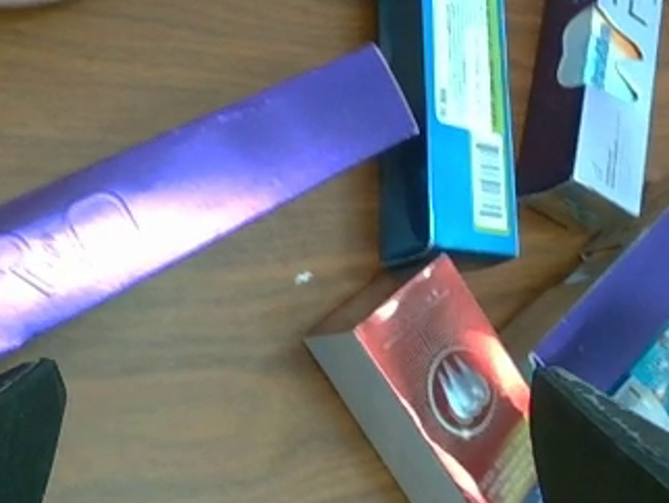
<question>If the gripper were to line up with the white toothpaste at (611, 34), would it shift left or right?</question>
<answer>right</answer>
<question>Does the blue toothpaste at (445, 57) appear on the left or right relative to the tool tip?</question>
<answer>right</answer>
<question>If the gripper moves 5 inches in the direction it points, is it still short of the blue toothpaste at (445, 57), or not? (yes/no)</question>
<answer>yes</answer>
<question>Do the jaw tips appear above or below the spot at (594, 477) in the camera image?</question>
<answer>above</answer>
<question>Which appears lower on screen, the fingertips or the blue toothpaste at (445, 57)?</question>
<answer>the fingertips</answer>
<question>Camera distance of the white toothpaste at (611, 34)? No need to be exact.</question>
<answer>17 inches</answer>
